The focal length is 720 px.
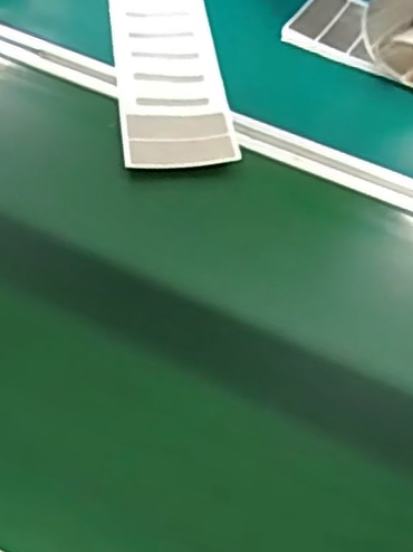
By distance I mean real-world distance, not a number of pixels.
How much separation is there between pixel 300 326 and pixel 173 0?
1.350 feet

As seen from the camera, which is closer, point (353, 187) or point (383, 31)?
point (353, 187)

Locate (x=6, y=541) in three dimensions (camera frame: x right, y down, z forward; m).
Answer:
(-0.125, 0.166, 0.434)

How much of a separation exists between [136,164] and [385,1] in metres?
0.29

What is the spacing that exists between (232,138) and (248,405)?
0.26 metres

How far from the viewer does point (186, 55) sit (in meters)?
0.74

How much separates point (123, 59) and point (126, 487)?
0.44 meters

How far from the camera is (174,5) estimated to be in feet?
2.65

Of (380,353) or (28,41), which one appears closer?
(380,353)

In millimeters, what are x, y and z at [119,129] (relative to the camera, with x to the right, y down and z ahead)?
(-79, -132, 658)

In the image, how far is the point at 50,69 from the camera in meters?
0.70

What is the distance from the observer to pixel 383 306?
63.8 centimetres

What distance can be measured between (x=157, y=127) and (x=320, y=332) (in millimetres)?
236

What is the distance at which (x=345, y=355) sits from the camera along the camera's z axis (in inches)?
24.24

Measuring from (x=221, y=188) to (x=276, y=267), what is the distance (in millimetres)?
84

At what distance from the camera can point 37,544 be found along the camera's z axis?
43.5 centimetres

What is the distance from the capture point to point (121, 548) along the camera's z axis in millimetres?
440

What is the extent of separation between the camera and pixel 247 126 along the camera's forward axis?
26.52 inches

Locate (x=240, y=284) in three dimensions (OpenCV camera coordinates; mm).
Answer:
(29, 8, 620)

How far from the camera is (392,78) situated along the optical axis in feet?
2.44

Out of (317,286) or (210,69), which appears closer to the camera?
(317,286)
